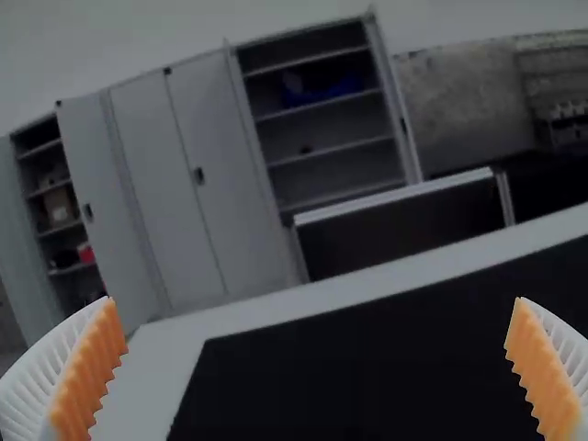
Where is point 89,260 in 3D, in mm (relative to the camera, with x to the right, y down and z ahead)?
(-1785, 238, 3540)

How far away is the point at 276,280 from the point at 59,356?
3.597 meters

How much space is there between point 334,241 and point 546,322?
1.603 m

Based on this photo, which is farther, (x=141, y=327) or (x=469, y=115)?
(x=469, y=115)

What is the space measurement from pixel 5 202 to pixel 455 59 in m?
3.911

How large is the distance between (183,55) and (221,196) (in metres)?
1.196

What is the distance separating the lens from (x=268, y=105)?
151.49 inches

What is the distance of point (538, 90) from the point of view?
13.149 ft

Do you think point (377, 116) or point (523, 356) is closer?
point (523, 356)

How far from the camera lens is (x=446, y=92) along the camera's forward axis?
401.8 centimetres

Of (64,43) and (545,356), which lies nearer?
(545,356)

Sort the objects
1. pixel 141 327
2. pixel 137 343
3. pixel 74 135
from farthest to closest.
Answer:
1. pixel 74 135
2. pixel 141 327
3. pixel 137 343

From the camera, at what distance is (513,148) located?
13.462 feet

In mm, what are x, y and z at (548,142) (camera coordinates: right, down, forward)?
(1959, -744, 3888)

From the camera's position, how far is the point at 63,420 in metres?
0.082

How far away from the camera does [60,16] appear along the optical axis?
3467 mm

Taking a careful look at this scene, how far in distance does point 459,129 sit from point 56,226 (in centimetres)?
347.2

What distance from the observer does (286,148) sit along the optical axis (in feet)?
12.757

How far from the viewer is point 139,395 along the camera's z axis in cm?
74.5

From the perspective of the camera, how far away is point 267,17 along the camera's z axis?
11.990 ft

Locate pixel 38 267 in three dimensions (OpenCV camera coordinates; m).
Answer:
(-2.319, 0.313, 3.538)

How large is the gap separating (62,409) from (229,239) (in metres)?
3.570

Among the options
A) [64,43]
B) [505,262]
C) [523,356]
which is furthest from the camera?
[64,43]
